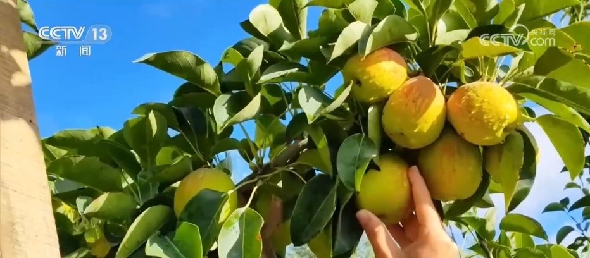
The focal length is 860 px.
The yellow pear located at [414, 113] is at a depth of 89 cm.
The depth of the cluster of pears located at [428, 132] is 91 cm.
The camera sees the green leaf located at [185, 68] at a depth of 94 cm.
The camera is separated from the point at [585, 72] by 90 cm.
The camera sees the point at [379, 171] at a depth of 92 cm.
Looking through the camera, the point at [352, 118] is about 96 cm away.
